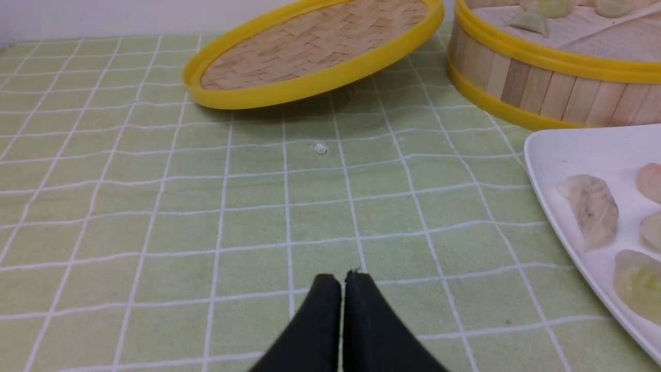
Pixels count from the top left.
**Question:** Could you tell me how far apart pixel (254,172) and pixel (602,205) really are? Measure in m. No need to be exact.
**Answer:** 0.23

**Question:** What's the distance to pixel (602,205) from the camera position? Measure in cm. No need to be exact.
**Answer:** 29

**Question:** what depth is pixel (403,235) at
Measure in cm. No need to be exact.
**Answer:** 29

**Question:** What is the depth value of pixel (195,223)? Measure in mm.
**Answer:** 299

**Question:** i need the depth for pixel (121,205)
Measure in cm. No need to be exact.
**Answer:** 31

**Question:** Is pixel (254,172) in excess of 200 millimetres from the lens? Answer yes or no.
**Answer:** yes

